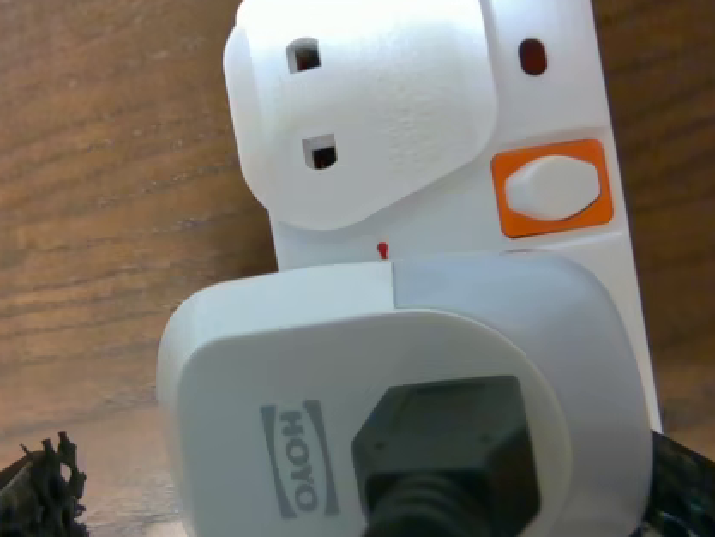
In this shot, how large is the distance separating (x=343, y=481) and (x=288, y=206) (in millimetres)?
51

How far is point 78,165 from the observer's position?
14.4 cm

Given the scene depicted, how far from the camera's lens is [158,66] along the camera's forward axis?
14.0 centimetres

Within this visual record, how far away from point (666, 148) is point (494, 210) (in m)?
0.051

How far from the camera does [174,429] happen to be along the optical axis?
0.261ft

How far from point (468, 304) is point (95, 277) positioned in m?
0.111

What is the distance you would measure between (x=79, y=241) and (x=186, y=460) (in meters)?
0.090

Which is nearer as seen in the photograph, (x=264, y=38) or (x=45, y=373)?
(x=264, y=38)

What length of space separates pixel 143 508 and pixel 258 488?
0.087 metres

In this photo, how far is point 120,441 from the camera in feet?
0.475

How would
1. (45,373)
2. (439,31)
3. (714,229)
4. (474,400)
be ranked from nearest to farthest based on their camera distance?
(474,400)
(439,31)
(714,229)
(45,373)

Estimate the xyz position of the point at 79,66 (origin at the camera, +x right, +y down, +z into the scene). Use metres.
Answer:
(-0.074, -0.054, 0.143)

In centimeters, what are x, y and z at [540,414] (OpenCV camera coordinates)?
(2.3, 1.8, 7.1)

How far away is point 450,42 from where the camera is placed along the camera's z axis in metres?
0.098

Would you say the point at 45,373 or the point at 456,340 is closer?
the point at 456,340

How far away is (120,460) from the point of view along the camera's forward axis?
0.145m

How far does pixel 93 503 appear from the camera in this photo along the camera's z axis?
146mm

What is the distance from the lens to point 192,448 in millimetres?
78

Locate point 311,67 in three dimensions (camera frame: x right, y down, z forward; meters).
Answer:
(-0.009, -0.038, 0.106)

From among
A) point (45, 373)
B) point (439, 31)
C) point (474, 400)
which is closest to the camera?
point (474, 400)

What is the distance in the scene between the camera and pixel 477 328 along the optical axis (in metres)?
0.072

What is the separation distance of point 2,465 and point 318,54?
0.143m

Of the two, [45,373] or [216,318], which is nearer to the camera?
[216,318]
